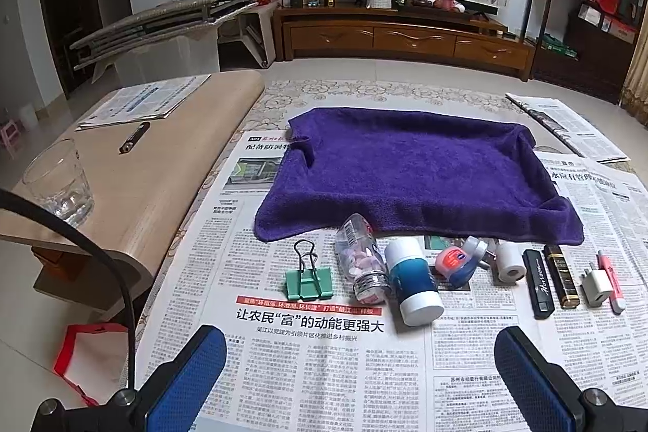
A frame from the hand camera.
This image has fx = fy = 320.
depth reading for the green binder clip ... 28.1 cm
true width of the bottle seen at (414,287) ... 3.3 cm
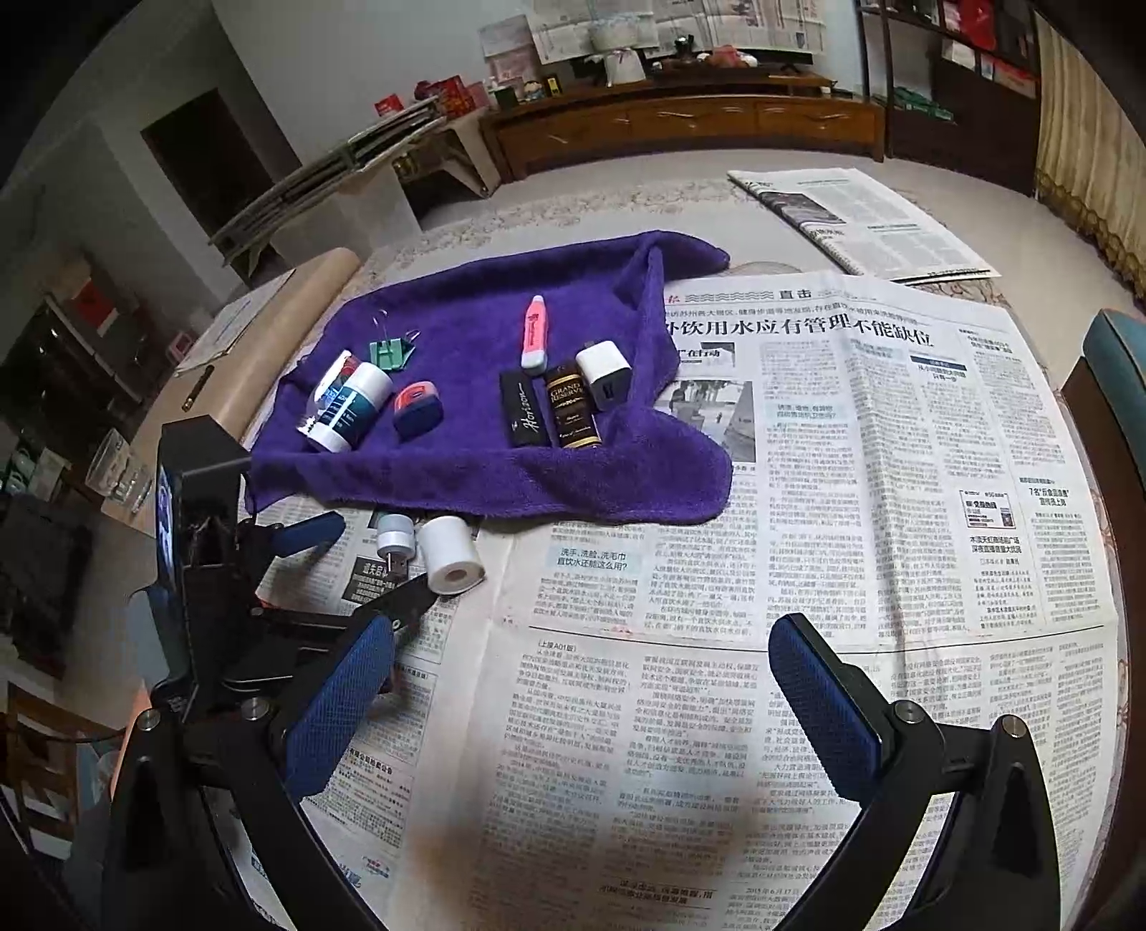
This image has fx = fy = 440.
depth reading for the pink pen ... 30.5 cm
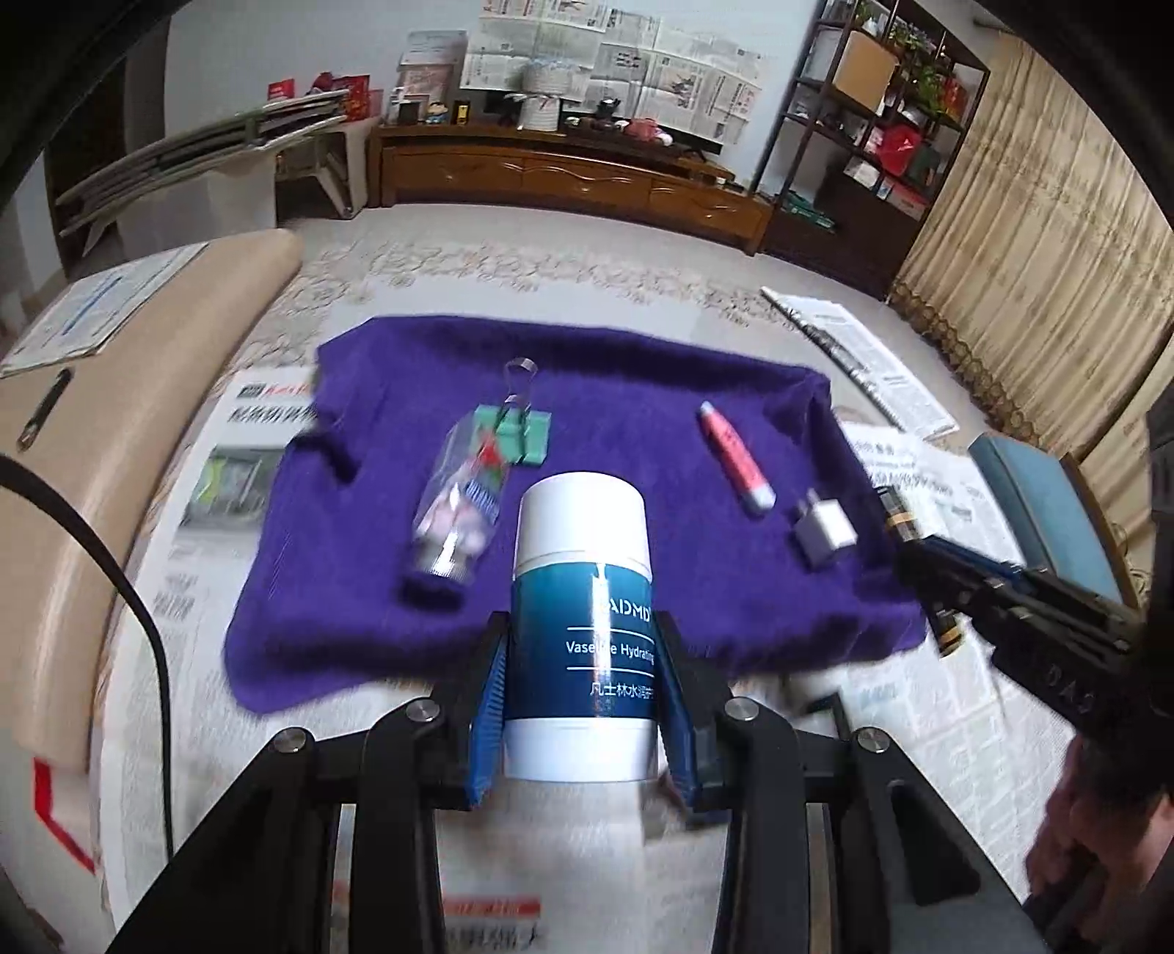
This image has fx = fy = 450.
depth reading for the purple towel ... 14.4 cm
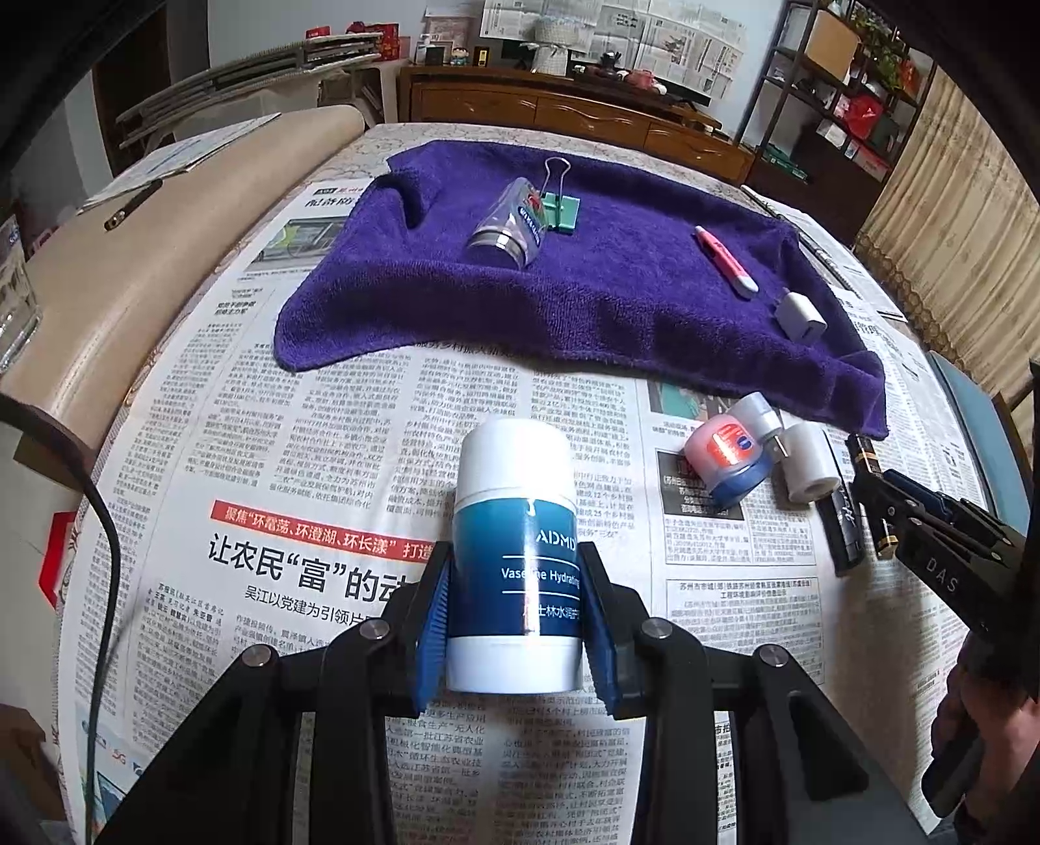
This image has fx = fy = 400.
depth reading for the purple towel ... 16.3 cm
